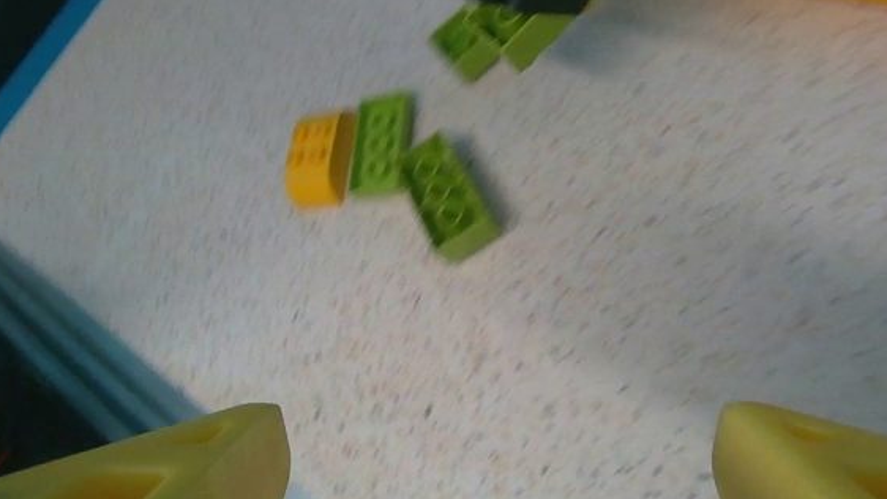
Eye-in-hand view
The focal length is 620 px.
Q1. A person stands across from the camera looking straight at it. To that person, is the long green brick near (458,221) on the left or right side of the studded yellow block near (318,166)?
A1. Left.

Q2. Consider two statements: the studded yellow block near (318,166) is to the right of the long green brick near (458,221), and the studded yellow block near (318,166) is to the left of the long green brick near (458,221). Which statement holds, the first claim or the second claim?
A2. The second claim.

